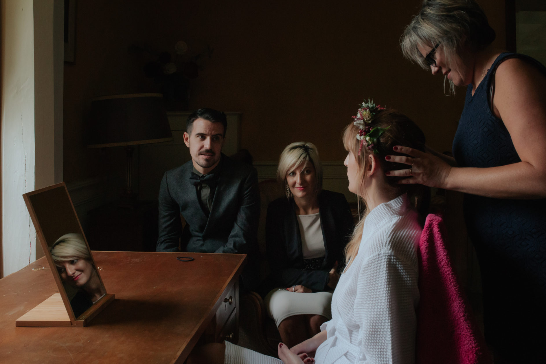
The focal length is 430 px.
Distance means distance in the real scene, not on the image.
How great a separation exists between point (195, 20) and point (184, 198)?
2.01 meters

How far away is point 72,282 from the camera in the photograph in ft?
3.34

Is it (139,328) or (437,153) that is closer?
(139,328)

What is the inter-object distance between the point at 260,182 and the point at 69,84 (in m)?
1.18

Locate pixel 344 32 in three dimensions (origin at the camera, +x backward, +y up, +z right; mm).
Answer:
(-3578, 1230, 587)

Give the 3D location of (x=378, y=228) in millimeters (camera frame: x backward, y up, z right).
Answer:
(-1061, -113, 260)

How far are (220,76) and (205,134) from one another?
165cm

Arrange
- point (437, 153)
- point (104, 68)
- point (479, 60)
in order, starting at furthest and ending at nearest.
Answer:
1. point (104, 68)
2. point (437, 153)
3. point (479, 60)

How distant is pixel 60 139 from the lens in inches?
73.6

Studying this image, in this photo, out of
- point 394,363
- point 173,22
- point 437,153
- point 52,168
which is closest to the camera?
point 394,363

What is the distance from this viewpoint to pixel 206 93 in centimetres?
362

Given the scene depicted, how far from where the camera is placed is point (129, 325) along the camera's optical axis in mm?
1006

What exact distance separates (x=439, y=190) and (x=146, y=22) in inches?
103

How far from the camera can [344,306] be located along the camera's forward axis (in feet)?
3.62

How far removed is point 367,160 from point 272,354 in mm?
1288

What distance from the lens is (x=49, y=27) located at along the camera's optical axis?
5.82 feet

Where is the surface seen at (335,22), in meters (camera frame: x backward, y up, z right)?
(-3.58, 1.31, 0.52)

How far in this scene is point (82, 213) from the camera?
8.10 feet

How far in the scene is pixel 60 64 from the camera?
1.87 metres

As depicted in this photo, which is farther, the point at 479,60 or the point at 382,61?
the point at 382,61

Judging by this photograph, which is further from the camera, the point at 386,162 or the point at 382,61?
the point at 382,61

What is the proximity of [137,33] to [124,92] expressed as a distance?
1.85 feet

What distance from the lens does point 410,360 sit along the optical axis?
3.04 ft
